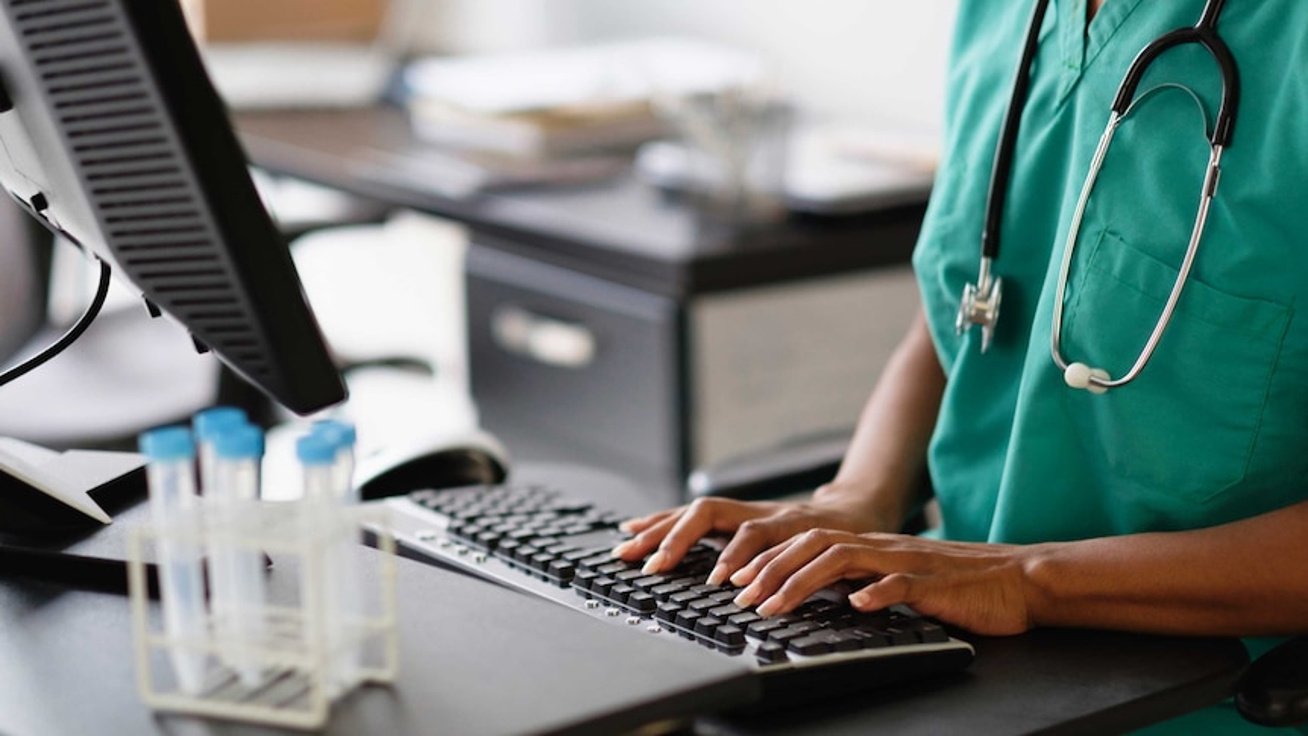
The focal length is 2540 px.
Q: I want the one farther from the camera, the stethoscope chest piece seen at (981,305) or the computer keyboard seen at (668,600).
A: The more distant is the stethoscope chest piece.
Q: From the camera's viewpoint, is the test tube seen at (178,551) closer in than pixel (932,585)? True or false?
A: True
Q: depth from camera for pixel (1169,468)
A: It's 5.0 ft away.
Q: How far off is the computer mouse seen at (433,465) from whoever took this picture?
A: Around 5.7 ft.
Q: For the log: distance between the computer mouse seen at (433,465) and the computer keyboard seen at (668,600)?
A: Straight line: 1.3 ft.
